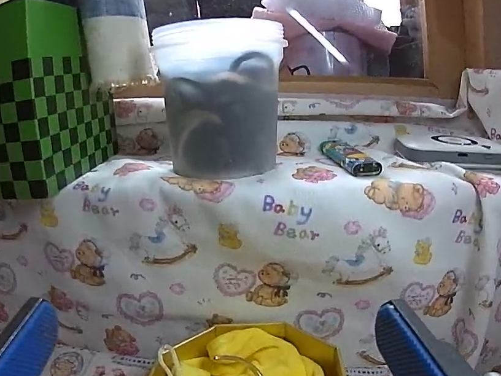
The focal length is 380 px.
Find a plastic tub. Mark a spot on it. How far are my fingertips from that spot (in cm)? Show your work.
Where the fingertips would meet: at (221, 295), depth ~ 12.9 cm
Plastic tub: at (218, 67), depth ~ 22.7 cm
Ahead = object depth - fingertip depth = 22.7 - 12.9 = 9.8 cm
Right of the fingertips ~ -0.1 cm
Down from the fingertips ~ -11.4 cm
Straight-line distance = sqrt(ahead**2 + right**2 + down**2) = sqrt(9.8**2 + (-0.1)**2 + (-11.4)**2) = 15.0 cm
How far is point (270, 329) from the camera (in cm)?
25.3
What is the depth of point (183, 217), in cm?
24.5
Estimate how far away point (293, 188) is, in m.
0.23
